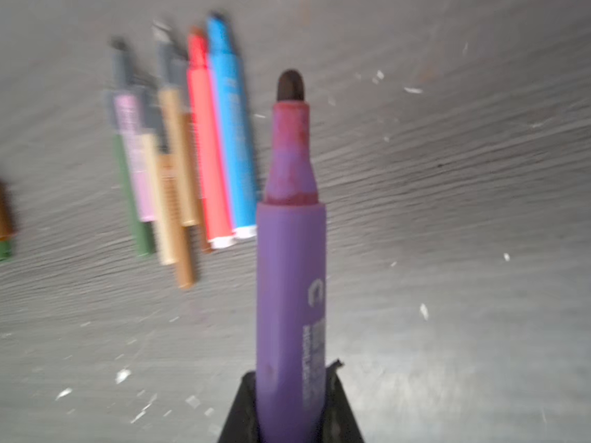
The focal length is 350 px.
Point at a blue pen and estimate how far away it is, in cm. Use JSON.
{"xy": [229, 94], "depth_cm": 19.8}
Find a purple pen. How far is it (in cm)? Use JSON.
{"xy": [291, 211], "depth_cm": 7.6}
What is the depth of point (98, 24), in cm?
26.0
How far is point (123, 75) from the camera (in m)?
0.238
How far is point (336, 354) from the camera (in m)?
0.186
